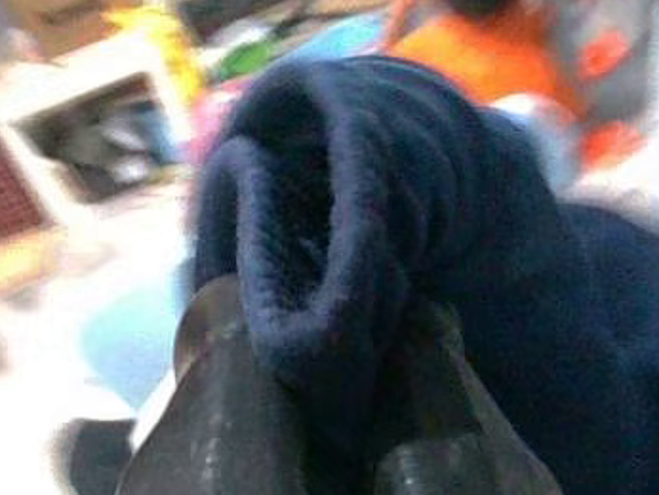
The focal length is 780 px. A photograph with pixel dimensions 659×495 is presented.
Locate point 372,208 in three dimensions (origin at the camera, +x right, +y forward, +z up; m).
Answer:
(0.004, 0.069, 0.003)

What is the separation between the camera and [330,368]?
6.5cm

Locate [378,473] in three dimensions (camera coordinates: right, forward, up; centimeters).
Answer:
(0.4, 6.3, -1.8)

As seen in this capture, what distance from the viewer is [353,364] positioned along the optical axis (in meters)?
0.066

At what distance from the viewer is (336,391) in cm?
6.6

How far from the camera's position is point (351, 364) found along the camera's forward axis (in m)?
0.066

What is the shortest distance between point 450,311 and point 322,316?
19 millimetres

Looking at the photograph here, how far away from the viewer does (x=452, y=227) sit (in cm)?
9.1

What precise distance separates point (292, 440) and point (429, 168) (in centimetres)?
3.6

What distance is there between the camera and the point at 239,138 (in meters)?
0.084

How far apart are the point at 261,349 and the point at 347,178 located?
0.017m

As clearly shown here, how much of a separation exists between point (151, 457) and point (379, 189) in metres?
0.031

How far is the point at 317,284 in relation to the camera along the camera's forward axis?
0.071m

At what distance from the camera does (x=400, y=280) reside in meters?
0.071

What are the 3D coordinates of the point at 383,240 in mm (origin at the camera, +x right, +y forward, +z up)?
(5, 69, 1)

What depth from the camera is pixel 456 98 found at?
9.9 cm
